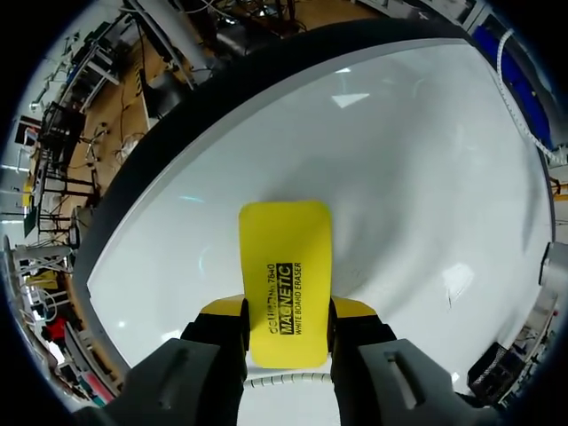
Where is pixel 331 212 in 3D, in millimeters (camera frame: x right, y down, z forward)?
(28, -3, 122)

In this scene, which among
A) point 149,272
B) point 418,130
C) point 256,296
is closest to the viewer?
point 256,296

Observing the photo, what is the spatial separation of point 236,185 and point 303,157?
52 mm

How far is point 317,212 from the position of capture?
3.55 inches

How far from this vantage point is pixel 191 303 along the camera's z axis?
133 mm

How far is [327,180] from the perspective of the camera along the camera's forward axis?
12.3cm

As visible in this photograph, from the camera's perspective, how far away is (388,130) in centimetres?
11.8

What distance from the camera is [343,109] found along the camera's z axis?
0.399 feet

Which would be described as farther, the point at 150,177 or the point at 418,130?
the point at 150,177

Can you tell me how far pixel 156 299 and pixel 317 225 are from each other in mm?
170

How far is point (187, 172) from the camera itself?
0.440ft

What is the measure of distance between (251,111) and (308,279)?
12.7 centimetres

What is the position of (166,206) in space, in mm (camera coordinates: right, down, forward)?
(-105, -9, 136)

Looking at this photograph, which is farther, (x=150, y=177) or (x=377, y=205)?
(x=150, y=177)

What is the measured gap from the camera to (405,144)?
116 mm

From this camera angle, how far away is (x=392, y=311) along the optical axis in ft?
0.38

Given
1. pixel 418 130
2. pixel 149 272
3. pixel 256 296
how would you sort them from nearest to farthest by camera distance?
pixel 256 296 < pixel 418 130 < pixel 149 272

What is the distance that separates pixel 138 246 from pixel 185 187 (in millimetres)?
86

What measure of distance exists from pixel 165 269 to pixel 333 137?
175mm

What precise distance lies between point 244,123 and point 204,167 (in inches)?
1.81

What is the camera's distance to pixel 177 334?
13.5 centimetres

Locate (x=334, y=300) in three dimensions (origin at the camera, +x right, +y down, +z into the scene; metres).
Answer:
(0.024, 0.045, 0.091)
